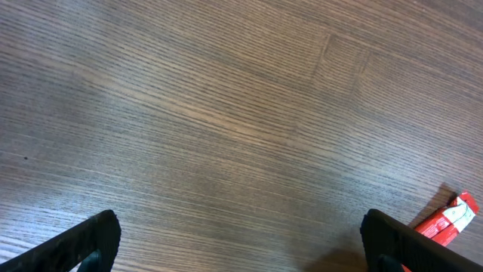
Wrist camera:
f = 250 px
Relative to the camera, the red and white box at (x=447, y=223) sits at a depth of 8.7 inches.
